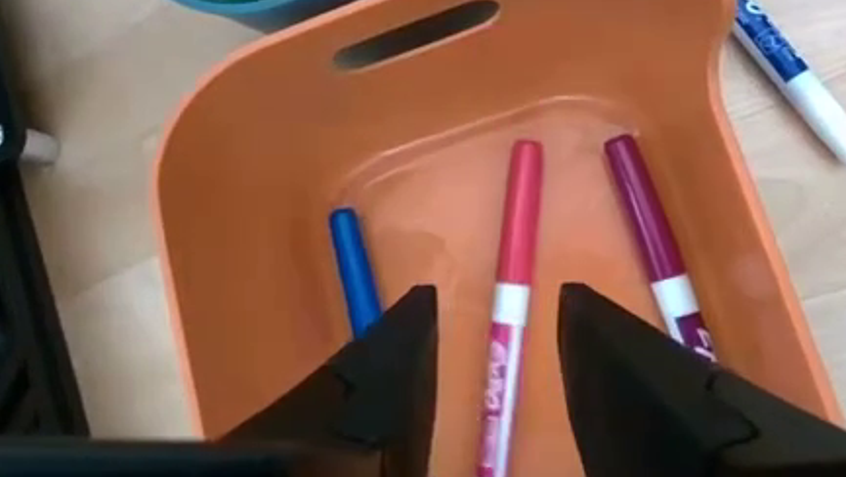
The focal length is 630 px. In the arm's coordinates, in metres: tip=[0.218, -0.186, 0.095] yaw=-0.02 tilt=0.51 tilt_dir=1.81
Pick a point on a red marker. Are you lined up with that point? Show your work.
Red marker: at (520, 221)
Spot straight below the gripper: (496, 302)
Gap right in the image ≈ 0.007 m
Gap up in the image ≈ 0.026 m
Image right, in the arm's axes = (cos(yaw), sin(yaw)) = (cos(-0.02), sin(-0.02)) = (1.000, -0.020)
Image up, in the arm's axes = (-sin(yaw), cos(yaw)) = (0.020, 1.000)
Move = gap right · image right + gap up · image up = 0.007 · (1.000, -0.020) + 0.026 · (0.020, 1.000) = (0.008, 0.026) m
Goal = tip + move = (0.218, -0.186) + (0.008, 0.026) = (0.226, -0.160) m
Length of the move = √(0.008² + 0.026²) = 0.027 m
Lined up (within 0.02 m)? 0.027 ≥ 0.02, so no
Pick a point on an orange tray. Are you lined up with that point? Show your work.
Orange tray: at (307, 135)
Spot straight below the gripper: (496, 302)
Gap right in the image ≈ -0.059 m
Gap up in the image ≈ 0.054 m
Image right, in the arm's axes = (cos(yaw), sin(yaw)) = (cos(-0.02), sin(-0.02)) = (1.000, -0.020)
Image up, in the arm's axes = (-sin(yaw), cos(yaw)) = (0.020, 1.000)
Move = gap right · image right + gap up · image up = -0.059 · (1.000, -0.020) + 0.054 · (0.020, 1.000) = (-0.058, 0.055) m
Goal = tip + move = (0.218, -0.186) + (-0.058, 0.055) = (0.160, -0.131) m
Length of the move = √((-0.058)² + 0.055²) = 0.080 m
Lined up (within 0.02 m)? 0.080 ≥ 0.02, so no
